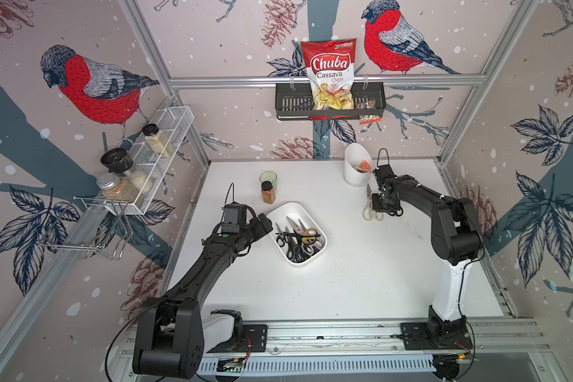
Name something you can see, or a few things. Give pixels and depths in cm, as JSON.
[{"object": "spice jar black lid", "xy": [156, 139], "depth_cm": 74.4}, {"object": "green glass cup", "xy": [267, 176], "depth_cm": 109.7}, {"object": "white wire spice rack", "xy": [151, 158], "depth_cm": 80.6}, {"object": "red sweet pepper spice bottle", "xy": [268, 192], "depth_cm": 101.4}]
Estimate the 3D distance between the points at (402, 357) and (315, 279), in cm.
33.9
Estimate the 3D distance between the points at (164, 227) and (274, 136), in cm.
59.7
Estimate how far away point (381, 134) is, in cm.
119.6
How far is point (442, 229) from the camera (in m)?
0.55
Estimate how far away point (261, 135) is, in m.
1.19
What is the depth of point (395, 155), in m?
1.27
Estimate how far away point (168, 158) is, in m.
0.80
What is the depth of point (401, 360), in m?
0.71
